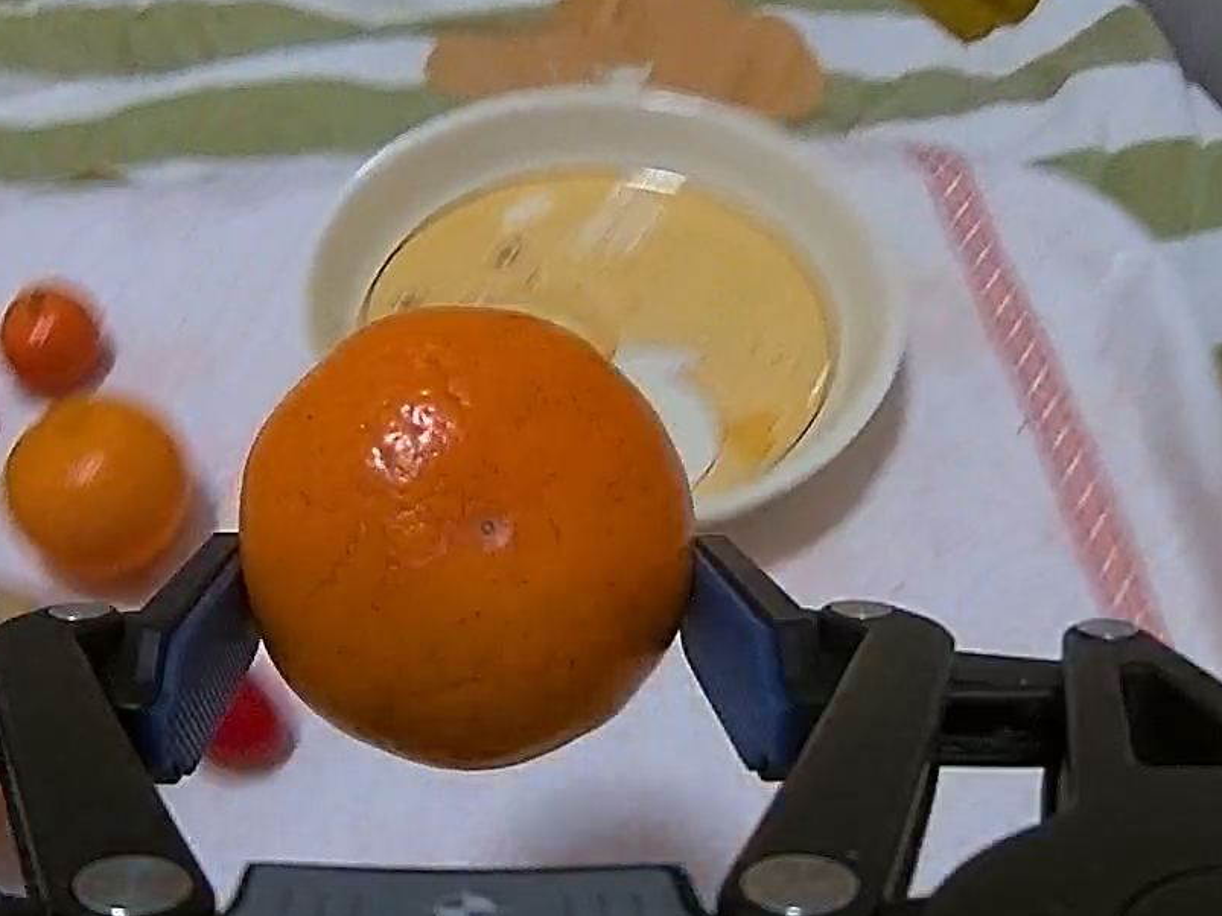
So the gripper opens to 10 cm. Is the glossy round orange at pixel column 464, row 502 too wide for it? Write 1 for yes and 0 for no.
0
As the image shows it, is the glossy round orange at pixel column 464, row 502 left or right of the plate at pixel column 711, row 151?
Left.
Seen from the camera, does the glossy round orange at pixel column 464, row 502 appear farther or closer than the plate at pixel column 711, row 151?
Closer.
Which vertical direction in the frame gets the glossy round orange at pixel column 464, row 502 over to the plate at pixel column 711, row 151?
Up.
